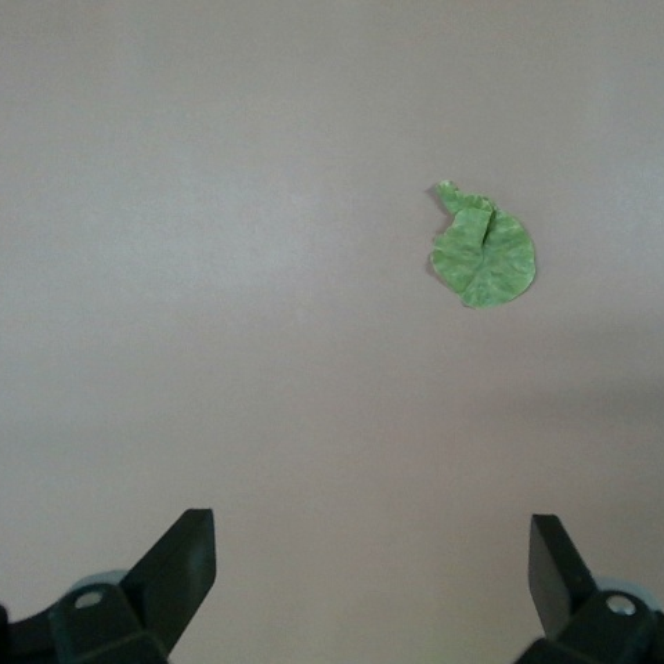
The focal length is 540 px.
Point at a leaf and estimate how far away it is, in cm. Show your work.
Position in the image: (483, 256)
Opposite edges: (441, 277), (506, 213)
Size in pixels = √((506 − 441)² + (277 − 213)²) = 91 px
Physical size ≈ 10.1 cm
Depth = focal length × physical size / size in pixels = 540 × 10.1 / 91 = 59.9 cm
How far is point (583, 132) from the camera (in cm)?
59.5
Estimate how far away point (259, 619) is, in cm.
66.8
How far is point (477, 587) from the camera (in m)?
0.658
